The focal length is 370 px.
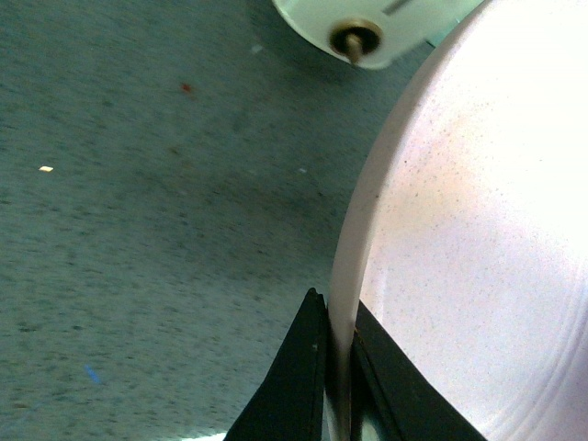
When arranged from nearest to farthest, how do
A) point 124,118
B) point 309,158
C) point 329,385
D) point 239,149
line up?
point 329,385
point 124,118
point 239,149
point 309,158

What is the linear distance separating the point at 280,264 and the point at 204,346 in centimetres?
7.6

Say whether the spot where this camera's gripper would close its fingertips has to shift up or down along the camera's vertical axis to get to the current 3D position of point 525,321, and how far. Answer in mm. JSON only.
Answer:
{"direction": "down", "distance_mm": 20}

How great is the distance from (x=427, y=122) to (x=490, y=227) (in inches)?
2.06

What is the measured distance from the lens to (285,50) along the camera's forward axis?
0.284 metres

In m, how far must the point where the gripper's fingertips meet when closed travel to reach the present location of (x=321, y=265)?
0.182

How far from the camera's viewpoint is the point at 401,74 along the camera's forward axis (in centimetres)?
35.6

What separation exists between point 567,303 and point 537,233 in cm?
4.8

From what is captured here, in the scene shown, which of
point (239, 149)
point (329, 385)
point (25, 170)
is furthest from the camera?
point (239, 149)

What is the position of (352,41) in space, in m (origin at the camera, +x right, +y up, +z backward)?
(0.041, 0.129, -0.256)

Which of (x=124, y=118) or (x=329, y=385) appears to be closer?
(x=329, y=385)

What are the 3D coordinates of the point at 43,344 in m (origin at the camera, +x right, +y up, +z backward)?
(-0.128, -0.061, -0.186)

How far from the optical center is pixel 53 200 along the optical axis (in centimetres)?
19.3

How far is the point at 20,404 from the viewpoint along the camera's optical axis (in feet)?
0.590

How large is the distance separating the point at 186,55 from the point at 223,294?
0.159 m

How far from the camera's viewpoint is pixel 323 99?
0.300 meters

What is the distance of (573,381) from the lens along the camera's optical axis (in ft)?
0.580

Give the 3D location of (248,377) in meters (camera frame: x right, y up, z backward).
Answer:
(-0.030, -0.101, -0.243)

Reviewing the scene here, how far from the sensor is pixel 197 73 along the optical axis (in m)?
0.244

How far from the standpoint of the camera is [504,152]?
13.4cm

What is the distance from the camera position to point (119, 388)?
0.203m

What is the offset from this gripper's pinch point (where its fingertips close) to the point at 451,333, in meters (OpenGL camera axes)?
(0.048, -0.018, -0.031)

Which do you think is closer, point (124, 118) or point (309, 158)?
point (124, 118)

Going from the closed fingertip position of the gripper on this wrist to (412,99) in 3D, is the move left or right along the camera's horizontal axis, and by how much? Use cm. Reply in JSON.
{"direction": "right", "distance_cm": 1.7}

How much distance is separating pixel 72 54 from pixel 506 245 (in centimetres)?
24.1

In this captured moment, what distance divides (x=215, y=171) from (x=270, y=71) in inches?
3.65

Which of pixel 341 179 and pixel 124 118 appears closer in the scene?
pixel 124 118
